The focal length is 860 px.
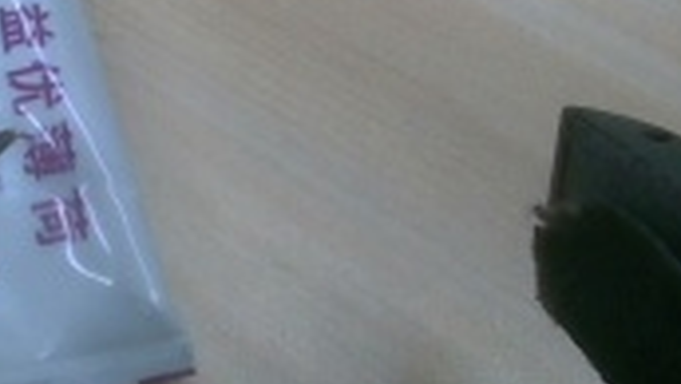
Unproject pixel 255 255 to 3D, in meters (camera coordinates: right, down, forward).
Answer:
(-0.014, 0.010, 0.143)

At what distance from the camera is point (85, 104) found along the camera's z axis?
0.133 meters

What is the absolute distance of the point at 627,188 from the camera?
90 millimetres

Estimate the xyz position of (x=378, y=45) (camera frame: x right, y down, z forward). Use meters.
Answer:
(0.007, -0.028, 0.165)

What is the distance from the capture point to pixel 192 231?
143 millimetres

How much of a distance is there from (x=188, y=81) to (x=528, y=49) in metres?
0.065

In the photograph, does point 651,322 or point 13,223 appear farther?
point 13,223

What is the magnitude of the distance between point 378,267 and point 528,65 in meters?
0.051

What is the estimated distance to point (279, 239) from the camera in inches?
5.71

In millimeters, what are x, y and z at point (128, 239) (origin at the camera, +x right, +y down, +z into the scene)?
(-32, 7, 130)

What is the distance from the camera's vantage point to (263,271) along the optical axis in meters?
0.142

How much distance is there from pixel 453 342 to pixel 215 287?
38 millimetres

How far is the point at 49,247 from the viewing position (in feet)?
0.412

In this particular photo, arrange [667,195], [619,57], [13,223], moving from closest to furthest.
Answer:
[667,195], [13,223], [619,57]

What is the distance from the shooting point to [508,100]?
0.538ft

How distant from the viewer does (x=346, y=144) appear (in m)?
0.155

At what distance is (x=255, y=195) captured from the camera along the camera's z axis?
148 millimetres

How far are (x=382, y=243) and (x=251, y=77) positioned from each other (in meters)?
0.038

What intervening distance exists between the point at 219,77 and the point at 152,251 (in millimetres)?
39

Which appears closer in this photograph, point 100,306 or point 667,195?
point 667,195

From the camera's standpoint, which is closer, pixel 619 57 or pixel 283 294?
pixel 283 294

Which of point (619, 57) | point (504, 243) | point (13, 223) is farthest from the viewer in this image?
point (619, 57)

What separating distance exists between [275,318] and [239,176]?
0.025m
